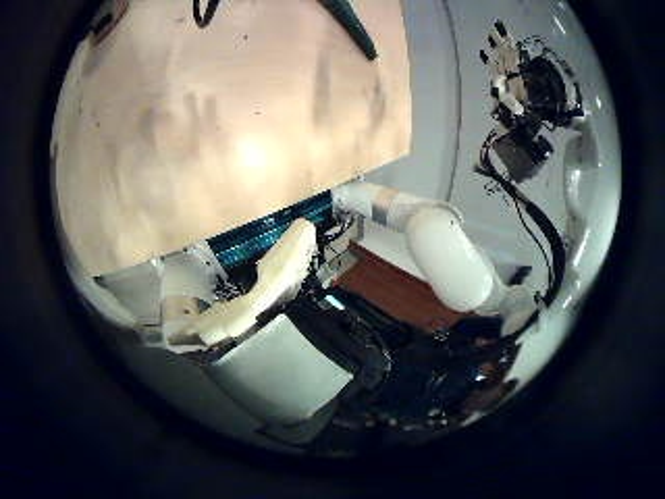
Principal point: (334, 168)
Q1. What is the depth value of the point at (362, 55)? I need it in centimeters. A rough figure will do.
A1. 35cm

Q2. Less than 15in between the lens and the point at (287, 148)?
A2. yes

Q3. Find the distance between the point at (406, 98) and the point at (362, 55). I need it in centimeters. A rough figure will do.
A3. 30cm

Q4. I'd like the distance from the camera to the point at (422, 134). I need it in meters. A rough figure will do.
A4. 1.02m

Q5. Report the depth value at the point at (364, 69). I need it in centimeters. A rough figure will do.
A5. 37cm

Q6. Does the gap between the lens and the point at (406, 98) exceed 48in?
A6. no

